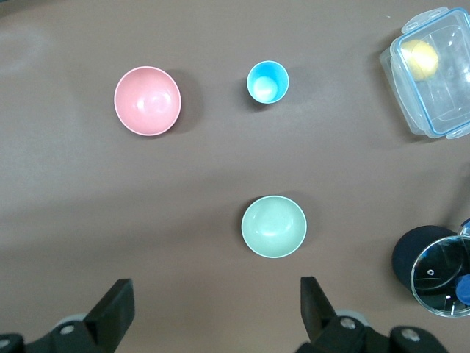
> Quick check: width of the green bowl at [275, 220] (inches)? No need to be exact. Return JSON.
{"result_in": 6}
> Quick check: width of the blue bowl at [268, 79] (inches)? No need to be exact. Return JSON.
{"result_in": 3}
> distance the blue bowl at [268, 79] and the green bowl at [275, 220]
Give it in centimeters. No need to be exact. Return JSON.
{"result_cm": 31}
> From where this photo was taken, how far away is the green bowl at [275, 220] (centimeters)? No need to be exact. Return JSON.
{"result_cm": 64}
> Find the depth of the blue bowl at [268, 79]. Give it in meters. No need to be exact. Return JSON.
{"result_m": 0.59}
